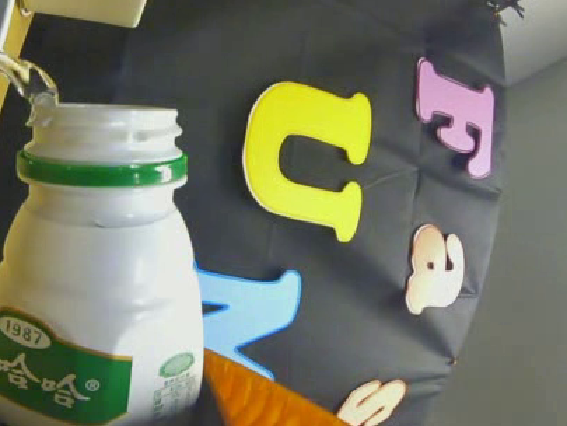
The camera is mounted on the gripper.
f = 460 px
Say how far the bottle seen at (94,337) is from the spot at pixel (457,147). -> Approximately 109.3 centimetres.
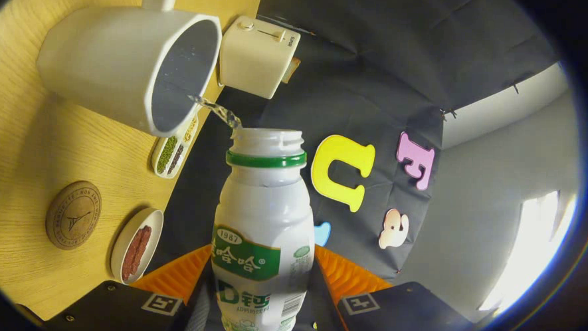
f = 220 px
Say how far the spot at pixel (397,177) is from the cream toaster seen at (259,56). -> Approximately 84.3 centimetres.
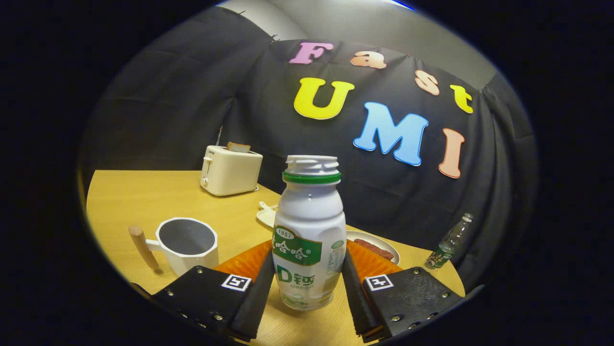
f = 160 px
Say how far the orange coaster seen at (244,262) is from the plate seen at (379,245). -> Approximately 36.6 centimetres.
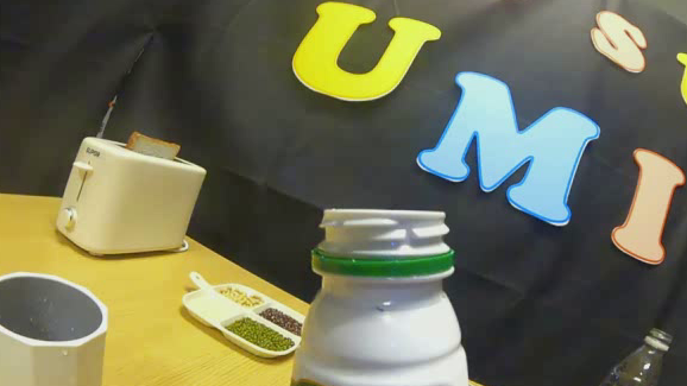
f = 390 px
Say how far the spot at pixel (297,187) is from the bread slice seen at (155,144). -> Approximately 31.3 centimetres.
